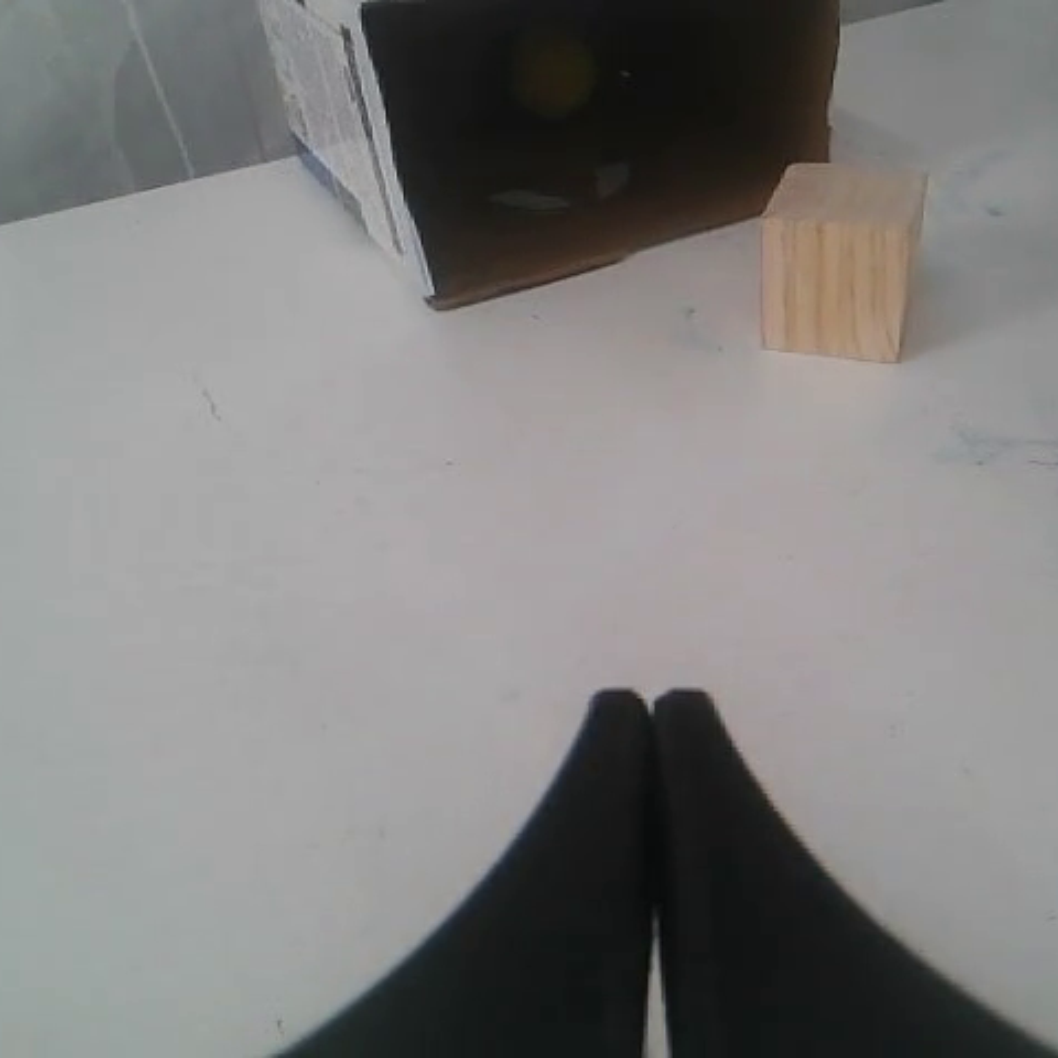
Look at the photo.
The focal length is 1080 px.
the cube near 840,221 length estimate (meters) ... 0.083
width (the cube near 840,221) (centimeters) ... 5.9
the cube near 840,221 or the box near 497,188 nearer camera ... cube
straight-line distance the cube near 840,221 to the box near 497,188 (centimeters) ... 24.4
